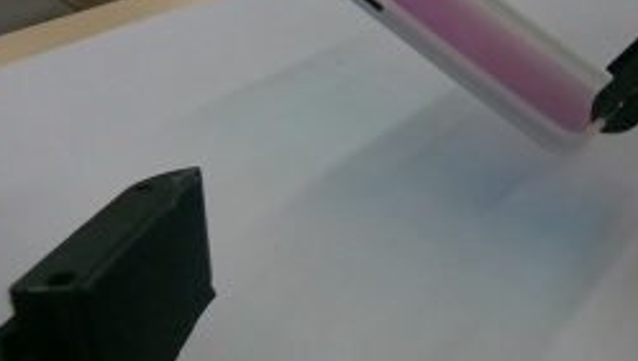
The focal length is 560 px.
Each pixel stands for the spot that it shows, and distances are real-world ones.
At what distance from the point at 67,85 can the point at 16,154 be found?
0.231ft

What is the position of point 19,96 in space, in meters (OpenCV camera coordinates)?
(-0.186, -0.054, 0.369)

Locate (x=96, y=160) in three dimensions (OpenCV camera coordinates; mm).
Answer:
(-120, -12, 318)

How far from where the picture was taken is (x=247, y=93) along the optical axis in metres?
0.363

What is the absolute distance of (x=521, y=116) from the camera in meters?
0.212

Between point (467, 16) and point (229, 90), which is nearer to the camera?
point (467, 16)

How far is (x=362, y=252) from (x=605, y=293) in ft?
0.359

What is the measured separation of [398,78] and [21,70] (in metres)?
0.252

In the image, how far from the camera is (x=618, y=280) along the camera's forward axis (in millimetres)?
236

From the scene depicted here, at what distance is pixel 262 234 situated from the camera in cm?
26.9

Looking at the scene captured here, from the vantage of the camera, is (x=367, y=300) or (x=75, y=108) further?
(x=75, y=108)

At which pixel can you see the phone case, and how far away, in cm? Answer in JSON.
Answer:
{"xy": [447, 14], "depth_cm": 23.7}

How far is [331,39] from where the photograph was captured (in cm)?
41.1

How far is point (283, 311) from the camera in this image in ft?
0.776

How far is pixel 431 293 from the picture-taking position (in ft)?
0.781

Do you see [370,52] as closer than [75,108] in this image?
No

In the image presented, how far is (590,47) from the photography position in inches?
15.30

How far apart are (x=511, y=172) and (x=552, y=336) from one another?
0.102 metres
